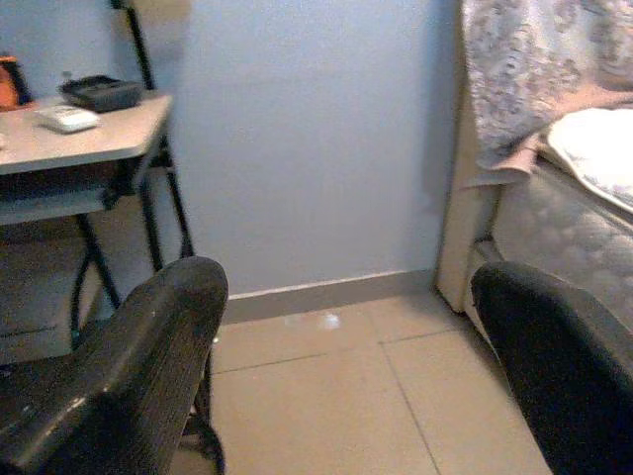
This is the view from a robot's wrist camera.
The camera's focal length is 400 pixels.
**Out of point (95, 154) and point (599, 336), which is closer in?**
Point (599, 336)

**Out of point (100, 256) and point (147, 36), which is closer in?**
Point (147, 36)

**Out of point (430, 140) and point (478, 141), which is closer in?**
Point (478, 141)

